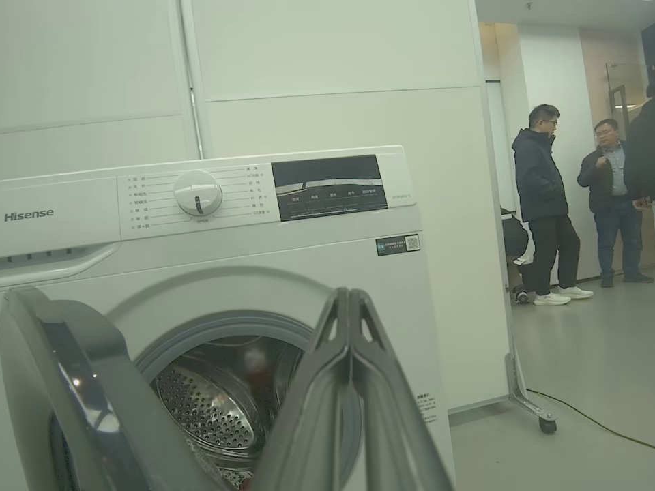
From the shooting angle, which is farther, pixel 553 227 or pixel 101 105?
pixel 553 227

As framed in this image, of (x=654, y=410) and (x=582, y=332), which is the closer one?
(x=654, y=410)

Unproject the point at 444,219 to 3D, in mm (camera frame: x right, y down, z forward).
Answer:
(357, -75, 1000)

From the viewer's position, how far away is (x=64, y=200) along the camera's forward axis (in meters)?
0.37

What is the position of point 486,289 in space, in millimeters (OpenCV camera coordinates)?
(504, 142, 1033)

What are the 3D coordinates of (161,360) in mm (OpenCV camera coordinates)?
(-192, 134, 392)

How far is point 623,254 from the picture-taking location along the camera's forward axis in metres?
2.33

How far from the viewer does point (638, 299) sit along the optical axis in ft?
6.72

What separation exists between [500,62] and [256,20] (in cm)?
265.4

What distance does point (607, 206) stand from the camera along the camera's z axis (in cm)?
223.8

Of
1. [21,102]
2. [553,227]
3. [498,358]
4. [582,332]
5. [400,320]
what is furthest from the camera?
[553,227]

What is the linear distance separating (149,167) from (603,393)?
1503mm

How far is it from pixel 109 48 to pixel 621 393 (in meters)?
1.93

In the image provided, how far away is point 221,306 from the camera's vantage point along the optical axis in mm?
393

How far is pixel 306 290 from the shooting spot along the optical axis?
15.83 inches

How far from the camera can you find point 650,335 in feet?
4.92

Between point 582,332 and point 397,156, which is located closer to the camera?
point 397,156

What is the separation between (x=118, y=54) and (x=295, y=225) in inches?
34.45

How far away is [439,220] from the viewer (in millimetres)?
998

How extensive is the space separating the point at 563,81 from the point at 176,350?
3390 mm

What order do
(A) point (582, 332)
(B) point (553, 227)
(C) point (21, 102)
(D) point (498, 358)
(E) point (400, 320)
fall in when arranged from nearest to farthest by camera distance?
(E) point (400, 320) < (C) point (21, 102) < (D) point (498, 358) < (A) point (582, 332) < (B) point (553, 227)

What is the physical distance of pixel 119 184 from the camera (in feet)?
1.25

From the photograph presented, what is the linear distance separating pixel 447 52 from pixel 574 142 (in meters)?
2.35
